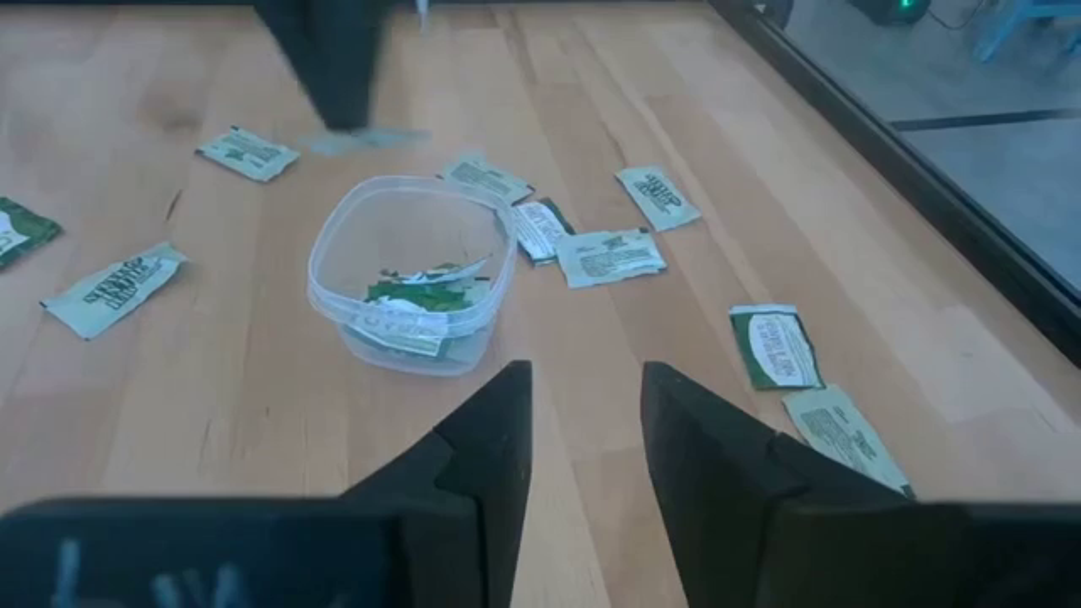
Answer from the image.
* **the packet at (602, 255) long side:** 2.3 inches
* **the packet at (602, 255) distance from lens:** 12.5 inches
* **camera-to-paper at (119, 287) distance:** 10.9 inches
